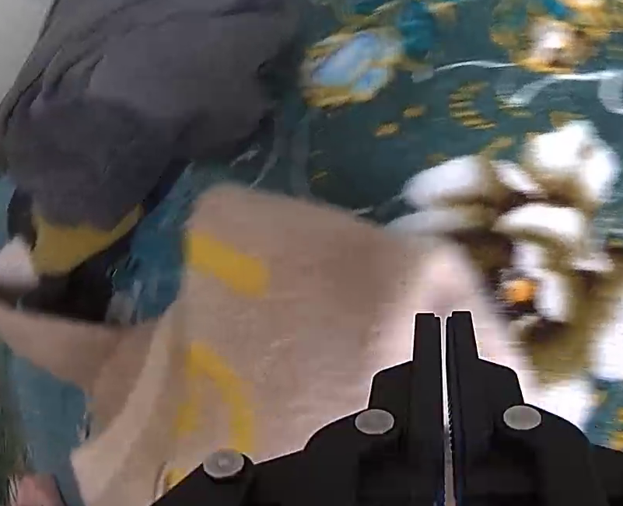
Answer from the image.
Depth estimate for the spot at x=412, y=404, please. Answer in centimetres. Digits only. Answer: 8.7
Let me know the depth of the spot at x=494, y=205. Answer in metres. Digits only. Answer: 0.215
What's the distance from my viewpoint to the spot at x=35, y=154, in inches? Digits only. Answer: 14.6
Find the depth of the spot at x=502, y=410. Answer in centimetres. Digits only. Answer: 8.0
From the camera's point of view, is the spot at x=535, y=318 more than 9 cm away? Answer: yes
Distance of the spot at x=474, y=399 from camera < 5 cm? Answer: no
